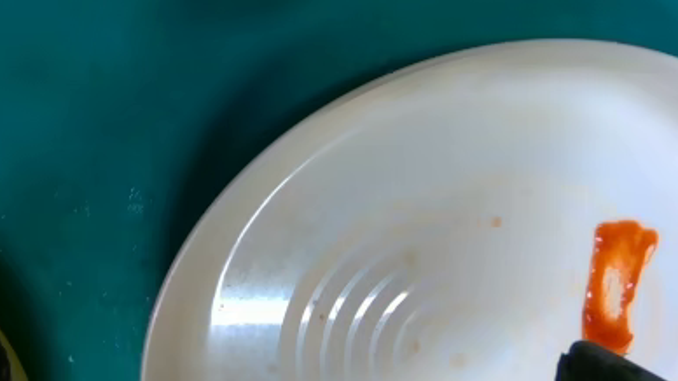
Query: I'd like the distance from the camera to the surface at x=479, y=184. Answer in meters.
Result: Depth: 0.152 metres.
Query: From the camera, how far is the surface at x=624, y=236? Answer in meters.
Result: Somewhere near 0.165 metres.
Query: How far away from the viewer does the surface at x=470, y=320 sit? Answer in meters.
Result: Approximately 0.169 metres.
